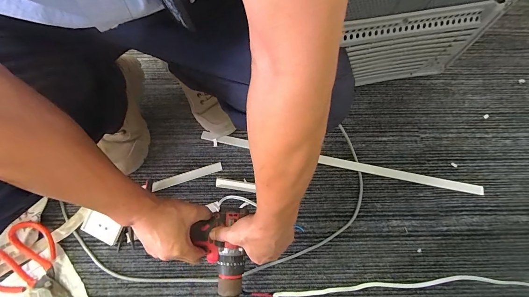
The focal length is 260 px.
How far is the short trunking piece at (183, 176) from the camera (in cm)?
60.8
